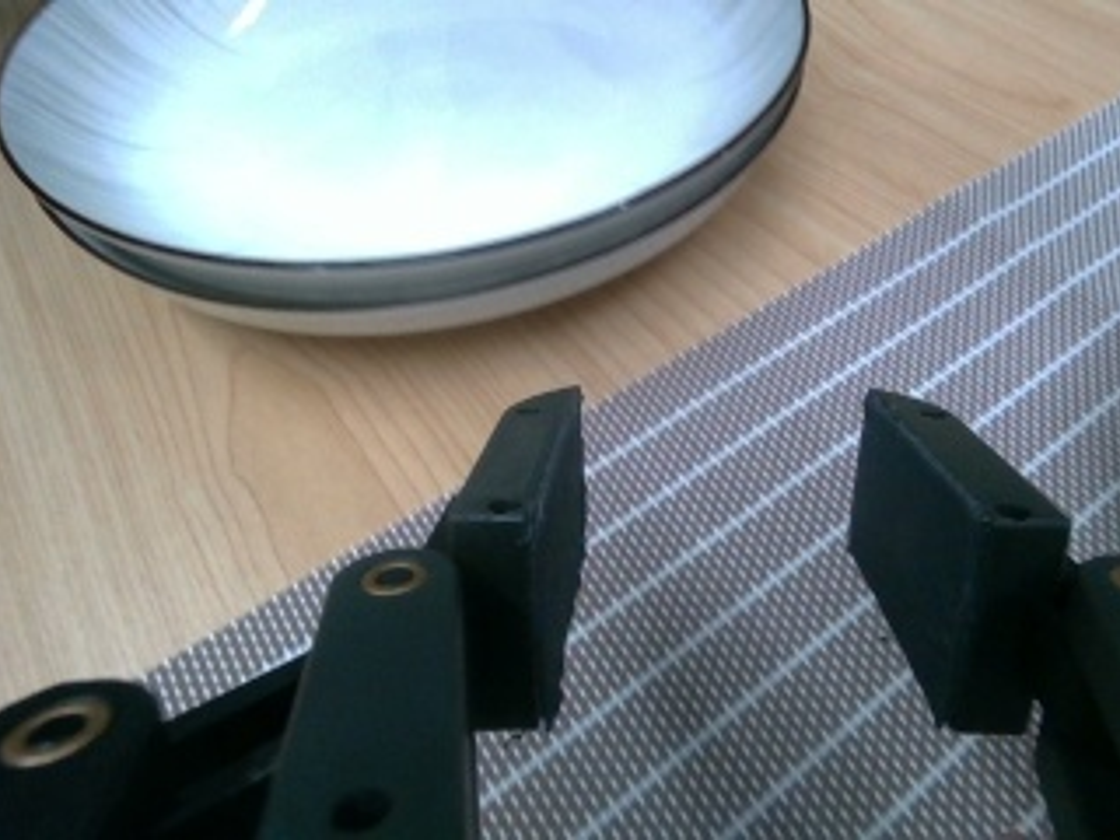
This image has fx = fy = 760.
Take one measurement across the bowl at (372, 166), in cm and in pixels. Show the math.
Actual size ~ 13.9 cm
Edges: (15, 166), (747, 166)
Apparent size = 747 - 15 = 732 px
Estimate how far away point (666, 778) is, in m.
0.115
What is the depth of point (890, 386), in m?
0.159
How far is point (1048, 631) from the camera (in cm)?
6.9
